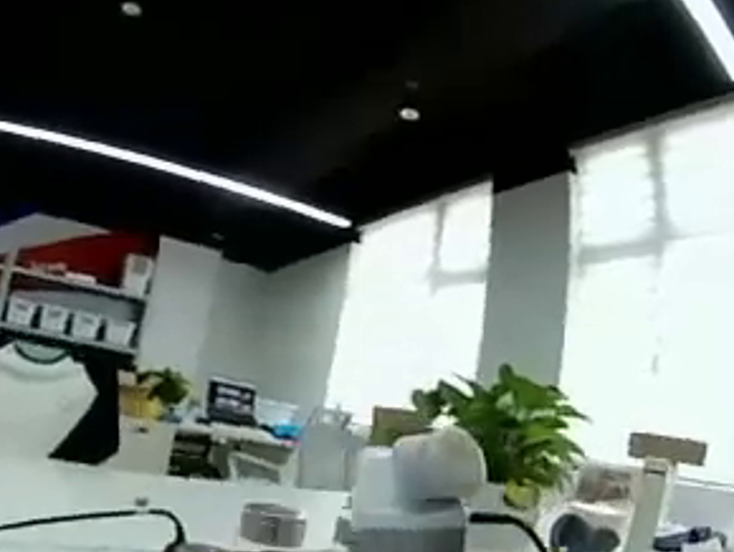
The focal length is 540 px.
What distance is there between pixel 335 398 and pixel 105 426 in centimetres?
334.4

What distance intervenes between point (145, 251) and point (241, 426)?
2660 millimetres

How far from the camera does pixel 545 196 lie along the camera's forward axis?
3075mm

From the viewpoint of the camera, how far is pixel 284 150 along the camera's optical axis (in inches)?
151.84

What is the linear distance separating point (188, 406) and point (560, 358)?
2.325 meters

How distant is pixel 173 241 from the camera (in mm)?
5237

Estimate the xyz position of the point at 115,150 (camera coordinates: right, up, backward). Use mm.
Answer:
(-1728, 949, -3430)

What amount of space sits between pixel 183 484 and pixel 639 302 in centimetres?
231.2

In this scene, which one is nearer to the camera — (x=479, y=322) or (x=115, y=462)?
(x=115, y=462)

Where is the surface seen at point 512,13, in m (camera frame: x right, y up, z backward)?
(0.790, 1.283, -2.348)

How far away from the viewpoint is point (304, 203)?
421.1 centimetres

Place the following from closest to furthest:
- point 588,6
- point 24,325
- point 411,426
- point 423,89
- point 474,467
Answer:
point 474,467
point 411,426
point 588,6
point 423,89
point 24,325

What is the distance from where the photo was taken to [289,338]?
5.233 metres

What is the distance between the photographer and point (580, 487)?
73.10 inches

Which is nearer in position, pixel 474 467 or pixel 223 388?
pixel 474 467

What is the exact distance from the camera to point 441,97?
3.091 meters

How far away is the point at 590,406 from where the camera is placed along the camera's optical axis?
2.495 metres

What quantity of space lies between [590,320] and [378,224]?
230.4 centimetres

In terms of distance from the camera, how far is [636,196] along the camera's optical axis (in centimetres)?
259.7

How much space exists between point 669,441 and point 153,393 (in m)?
2.706

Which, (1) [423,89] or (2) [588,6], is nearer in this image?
(2) [588,6]

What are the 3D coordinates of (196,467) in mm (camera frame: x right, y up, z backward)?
(-1134, -1298, -3314)

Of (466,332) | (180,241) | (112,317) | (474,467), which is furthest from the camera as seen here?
(180,241)
